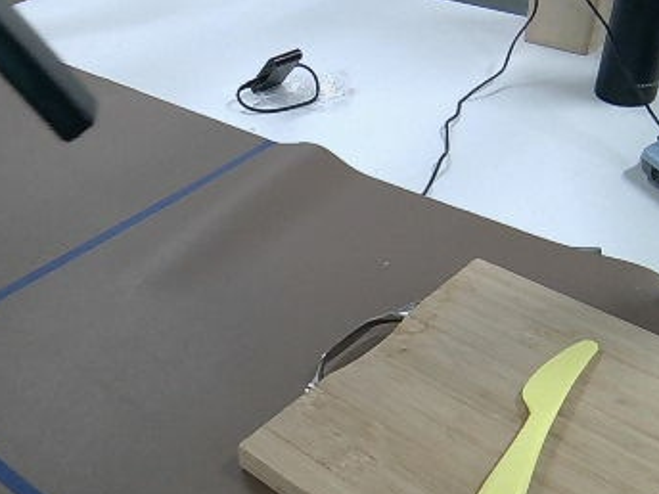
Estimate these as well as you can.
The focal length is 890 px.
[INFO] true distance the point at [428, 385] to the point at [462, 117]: 63.4 cm.
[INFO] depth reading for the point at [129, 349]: 55.8 cm.
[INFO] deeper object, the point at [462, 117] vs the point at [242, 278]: The point at [462, 117].
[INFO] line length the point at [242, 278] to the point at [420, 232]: 14.4 cm.
